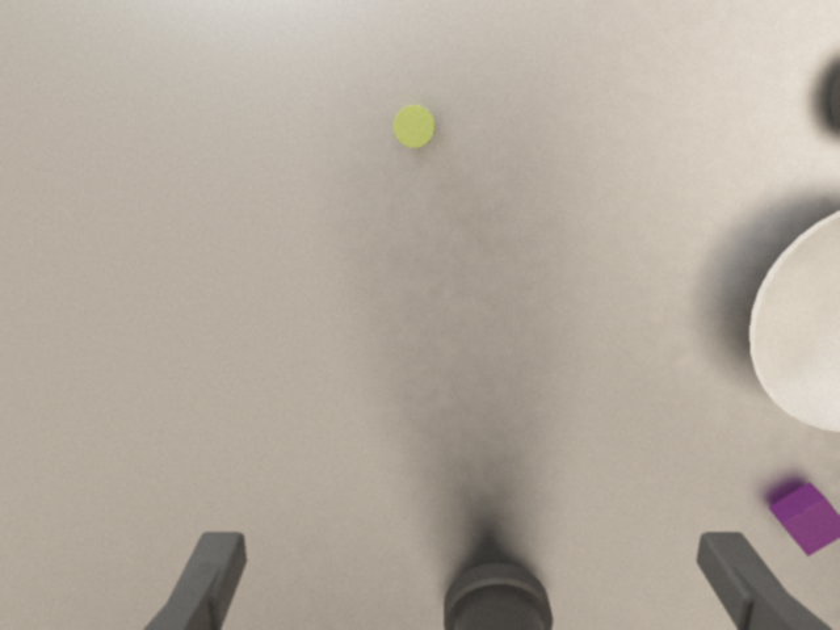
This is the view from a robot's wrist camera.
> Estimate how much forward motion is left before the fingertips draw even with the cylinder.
0.276 m
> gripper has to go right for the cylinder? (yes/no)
no
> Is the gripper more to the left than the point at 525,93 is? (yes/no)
yes
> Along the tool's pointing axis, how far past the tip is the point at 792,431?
0.318 m
